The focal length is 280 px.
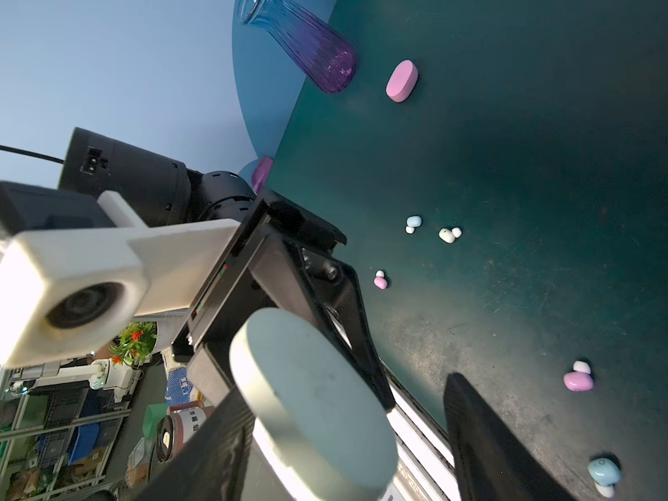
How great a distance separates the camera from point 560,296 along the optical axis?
28.8 centimetres

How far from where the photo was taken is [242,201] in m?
0.204

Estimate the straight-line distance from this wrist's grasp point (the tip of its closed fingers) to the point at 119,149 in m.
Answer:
0.188

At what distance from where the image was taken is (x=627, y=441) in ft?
0.803

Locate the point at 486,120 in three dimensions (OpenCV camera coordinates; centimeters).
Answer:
(20.6, -16.5, 36.7)

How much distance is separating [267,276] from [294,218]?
4.1cm

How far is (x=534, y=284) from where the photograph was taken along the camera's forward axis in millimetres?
306

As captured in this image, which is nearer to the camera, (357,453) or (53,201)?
(357,453)

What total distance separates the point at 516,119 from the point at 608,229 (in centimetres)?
15.7

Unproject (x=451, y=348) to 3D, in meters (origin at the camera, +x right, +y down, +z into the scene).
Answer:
(0.148, 0.113, 0.355)

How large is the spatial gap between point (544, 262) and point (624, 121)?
0.496ft

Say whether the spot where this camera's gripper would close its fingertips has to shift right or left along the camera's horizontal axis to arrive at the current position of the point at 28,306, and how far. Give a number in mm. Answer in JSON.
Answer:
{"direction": "left", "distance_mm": 82}

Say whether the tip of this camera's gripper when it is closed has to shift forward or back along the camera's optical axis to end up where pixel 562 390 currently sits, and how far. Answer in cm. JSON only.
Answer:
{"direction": "forward", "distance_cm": 18.0}

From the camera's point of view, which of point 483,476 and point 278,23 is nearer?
point 483,476

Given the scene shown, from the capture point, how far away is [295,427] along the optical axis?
0.223ft

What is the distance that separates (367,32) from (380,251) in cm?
44.3

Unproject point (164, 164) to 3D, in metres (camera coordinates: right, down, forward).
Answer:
(-0.117, -0.056, 0.194)

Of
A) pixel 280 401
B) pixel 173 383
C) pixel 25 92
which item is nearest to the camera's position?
pixel 280 401

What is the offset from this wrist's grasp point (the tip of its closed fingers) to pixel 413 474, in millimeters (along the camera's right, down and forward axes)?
(98, 215, 266)

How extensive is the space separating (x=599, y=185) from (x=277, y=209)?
0.331m

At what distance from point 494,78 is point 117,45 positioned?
0.670 metres

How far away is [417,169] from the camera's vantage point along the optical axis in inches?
16.96

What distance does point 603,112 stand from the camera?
11.14 inches

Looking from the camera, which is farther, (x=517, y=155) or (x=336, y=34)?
(x=336, y=34)

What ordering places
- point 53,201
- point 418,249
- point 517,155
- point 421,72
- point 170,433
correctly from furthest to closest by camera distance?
point 170,433, point 421,72, point 418,249, point 517,155, point 53,201

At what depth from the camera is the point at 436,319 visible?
1.231ft

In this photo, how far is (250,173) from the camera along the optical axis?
77.1cm
